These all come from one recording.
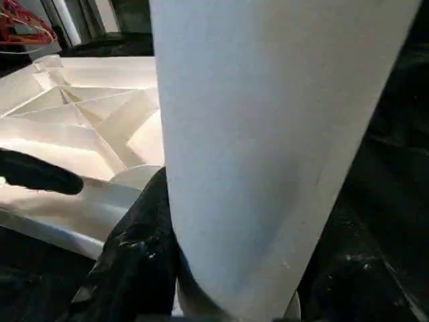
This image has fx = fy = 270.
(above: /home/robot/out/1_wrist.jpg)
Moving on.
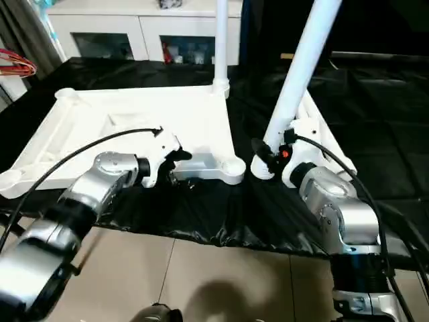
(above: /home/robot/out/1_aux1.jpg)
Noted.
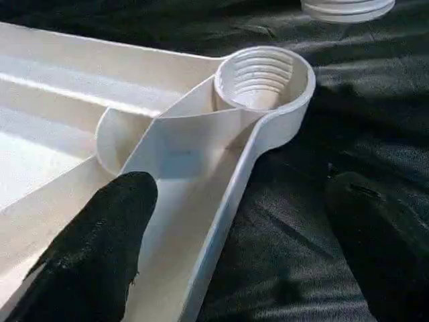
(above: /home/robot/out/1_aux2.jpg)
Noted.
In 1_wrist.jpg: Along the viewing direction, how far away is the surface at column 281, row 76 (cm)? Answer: About 4.1cm
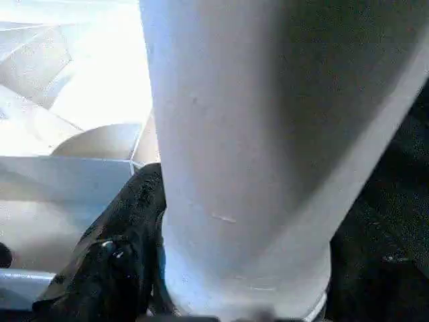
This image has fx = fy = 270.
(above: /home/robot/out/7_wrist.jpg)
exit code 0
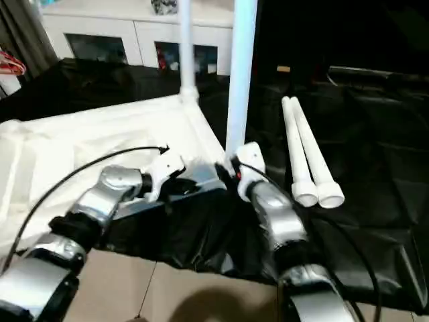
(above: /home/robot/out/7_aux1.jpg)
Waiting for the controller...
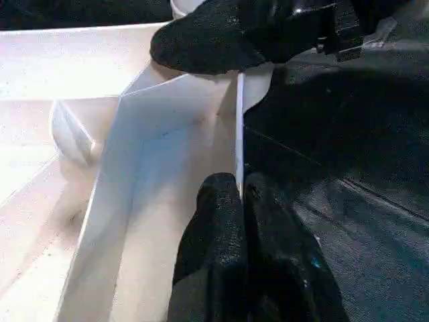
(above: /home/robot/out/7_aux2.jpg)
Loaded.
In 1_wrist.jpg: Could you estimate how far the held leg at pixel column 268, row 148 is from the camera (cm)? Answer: About 4.8cm
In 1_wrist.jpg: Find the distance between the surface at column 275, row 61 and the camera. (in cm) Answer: About 4.0cm
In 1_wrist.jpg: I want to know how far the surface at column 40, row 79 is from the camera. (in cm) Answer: About 44.0cm
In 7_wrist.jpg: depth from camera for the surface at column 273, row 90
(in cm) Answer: About 4.4cm
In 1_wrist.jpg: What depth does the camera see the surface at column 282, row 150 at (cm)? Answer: About 4.8cm
